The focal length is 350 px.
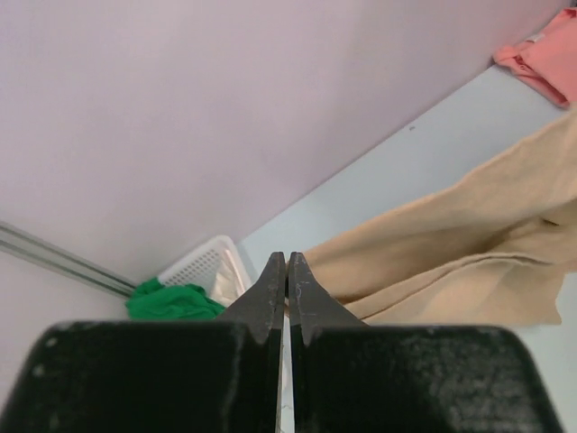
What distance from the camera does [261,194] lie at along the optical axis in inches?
30.47

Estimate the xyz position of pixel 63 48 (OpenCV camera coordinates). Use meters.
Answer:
(-0.298, -0.224, 0.456)

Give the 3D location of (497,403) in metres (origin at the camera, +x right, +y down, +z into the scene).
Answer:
(0.018, 0.016, 0.030)

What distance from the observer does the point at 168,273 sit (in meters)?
0.754

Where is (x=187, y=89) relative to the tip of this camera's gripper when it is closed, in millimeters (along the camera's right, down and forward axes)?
(-163, -222, 404)

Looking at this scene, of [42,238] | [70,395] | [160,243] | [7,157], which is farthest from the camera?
[160,243]

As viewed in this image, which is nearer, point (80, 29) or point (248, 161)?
point (80, 29)

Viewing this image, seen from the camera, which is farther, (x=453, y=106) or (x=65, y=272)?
(x=453, y=106)

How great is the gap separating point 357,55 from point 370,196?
0.283 m

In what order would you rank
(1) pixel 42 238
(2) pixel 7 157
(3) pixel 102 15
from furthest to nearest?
(1) pixel 42 238, (2) pixel 7 157, (3) pixel 102 15

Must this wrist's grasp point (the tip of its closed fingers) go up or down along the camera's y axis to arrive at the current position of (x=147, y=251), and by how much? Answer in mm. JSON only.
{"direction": "down", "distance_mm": 49}

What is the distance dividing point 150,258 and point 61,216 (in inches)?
7.92

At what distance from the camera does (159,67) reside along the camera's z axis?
1.689 feet

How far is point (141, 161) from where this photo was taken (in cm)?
59.9

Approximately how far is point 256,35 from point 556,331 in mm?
634

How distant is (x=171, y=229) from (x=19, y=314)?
28.8 centimetres

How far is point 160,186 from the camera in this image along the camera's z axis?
0.649m

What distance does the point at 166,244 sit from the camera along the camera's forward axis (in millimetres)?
750

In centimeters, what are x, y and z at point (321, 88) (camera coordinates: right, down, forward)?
(5.6, -24.5, 66.0)

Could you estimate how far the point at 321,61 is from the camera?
0.622 metres

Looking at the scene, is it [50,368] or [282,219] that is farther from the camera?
[282,219]

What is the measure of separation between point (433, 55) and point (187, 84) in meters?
0.505

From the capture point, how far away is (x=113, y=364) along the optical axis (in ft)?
0.105

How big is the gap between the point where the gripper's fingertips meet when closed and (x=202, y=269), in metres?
0.657

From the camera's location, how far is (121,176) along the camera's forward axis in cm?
60.1

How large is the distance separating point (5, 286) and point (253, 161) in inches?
17.92

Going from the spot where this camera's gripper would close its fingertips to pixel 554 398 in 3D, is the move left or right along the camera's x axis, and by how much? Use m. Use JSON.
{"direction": "right", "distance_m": 0.361}
